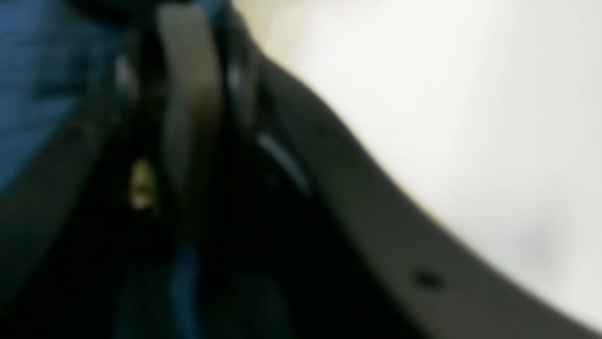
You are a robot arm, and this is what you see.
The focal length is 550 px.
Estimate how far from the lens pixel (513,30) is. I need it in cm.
The camera is 11.0 cm from pixel (513,30).
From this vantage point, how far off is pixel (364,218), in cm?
It's 7.0 cm away.
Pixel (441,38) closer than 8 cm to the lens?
no
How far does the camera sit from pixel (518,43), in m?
About 0.110 m.
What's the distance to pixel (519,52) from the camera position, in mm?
About 111 mm from the camera.
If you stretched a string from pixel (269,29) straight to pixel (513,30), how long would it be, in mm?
About 46 mm.
